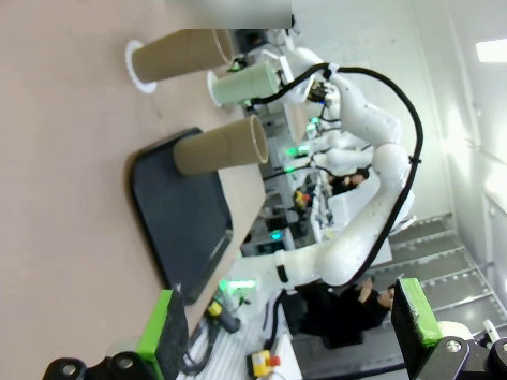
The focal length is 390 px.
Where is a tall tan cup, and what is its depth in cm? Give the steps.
Position in the image: (235, 144)
Edges: (174, 154), (265, 137)
Apparent size = sqrt((265 - 174)^2 + (154 - 137)^2) = 93 px
Physical size ≈ 17.0 cm
Distance from the camera = focal length * physical size / apparent size = 390 * 17.0 / 93 = 71.3 cm
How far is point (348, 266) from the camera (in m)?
1.034
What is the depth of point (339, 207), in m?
2.788
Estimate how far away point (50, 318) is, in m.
0.340
